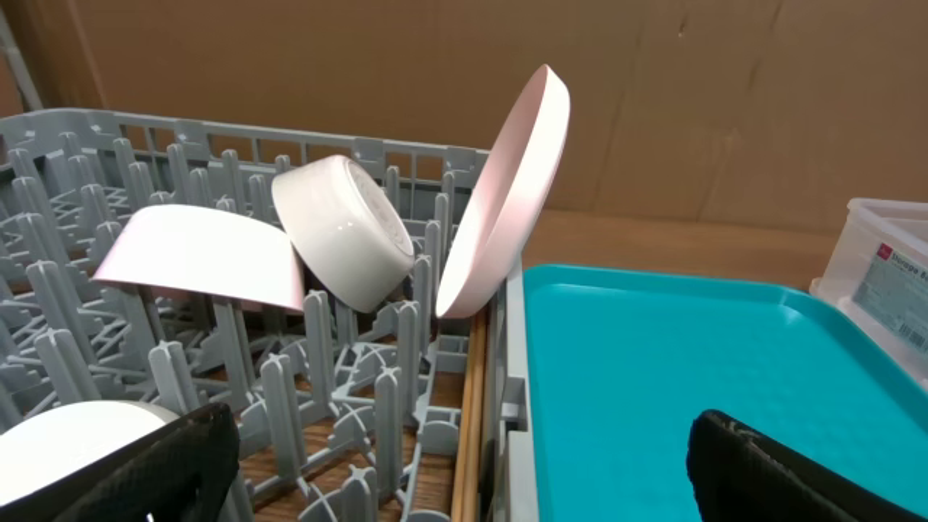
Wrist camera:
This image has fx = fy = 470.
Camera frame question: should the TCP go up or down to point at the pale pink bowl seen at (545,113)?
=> Up.
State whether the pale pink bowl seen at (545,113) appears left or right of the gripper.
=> Right.
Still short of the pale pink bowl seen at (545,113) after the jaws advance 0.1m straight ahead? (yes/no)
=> Yes.
